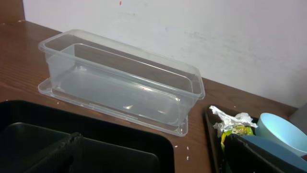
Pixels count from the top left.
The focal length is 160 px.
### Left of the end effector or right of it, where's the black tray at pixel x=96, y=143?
left

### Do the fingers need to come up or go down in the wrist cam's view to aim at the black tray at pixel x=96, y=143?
down

